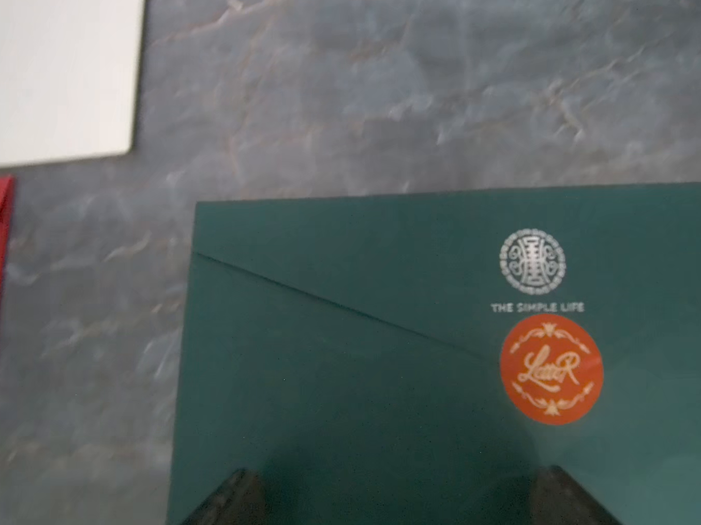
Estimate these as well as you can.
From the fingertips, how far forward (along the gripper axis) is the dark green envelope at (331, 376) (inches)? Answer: 0.7 in
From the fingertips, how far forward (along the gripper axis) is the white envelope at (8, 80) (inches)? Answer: 3.0 in
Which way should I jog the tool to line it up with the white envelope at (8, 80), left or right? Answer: Left
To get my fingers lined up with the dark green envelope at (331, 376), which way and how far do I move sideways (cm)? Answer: 1.8 cm to the left
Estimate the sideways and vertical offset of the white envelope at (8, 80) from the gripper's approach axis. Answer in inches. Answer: 5.3 in to the left, 3.7 in up
